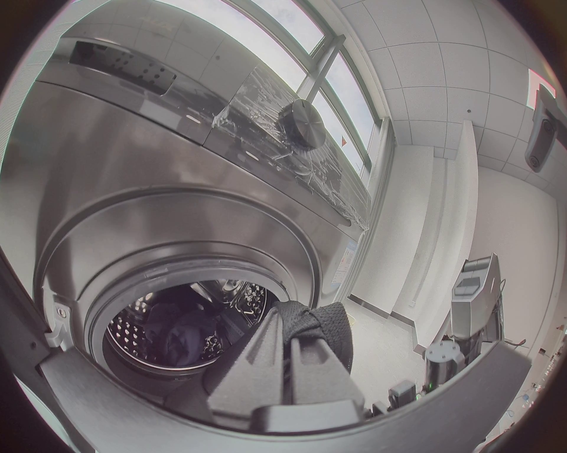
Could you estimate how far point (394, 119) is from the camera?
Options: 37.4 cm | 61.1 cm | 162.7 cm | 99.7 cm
162.7 cm

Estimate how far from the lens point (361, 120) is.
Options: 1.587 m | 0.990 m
1.587 m

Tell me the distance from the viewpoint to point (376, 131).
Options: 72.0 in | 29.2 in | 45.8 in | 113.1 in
72.0 in

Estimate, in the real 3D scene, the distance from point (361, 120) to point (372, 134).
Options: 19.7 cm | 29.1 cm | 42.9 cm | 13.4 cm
42.9 cm

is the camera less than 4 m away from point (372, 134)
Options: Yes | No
Yes

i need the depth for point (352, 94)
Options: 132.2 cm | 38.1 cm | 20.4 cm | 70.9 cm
132.2 cm

